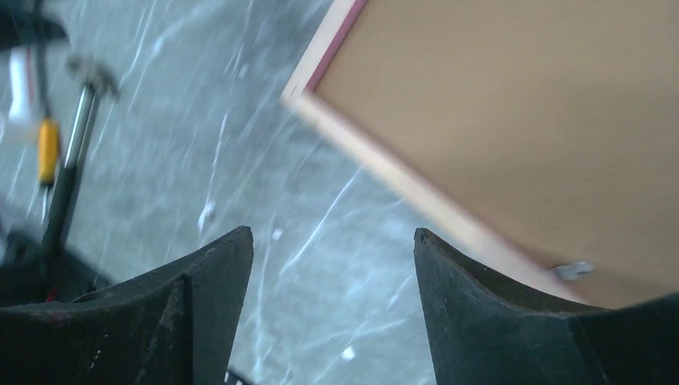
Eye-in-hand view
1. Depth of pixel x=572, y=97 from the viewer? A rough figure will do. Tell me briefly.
Pixel x=572, y=97 lies at roughly 191 millimetres from the camera.
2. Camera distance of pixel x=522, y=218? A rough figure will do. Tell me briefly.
The z-distance from the camera to pixel x=522, y=218 is 202 millimetres.
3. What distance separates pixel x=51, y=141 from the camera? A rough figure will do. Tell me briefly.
The image puts pixel x=51, y=141 at a depth of 430 millimetres.
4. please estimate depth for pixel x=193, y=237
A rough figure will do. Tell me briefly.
Pixel x=193, y=237 lies at roughly 329 millimetres from the camera.
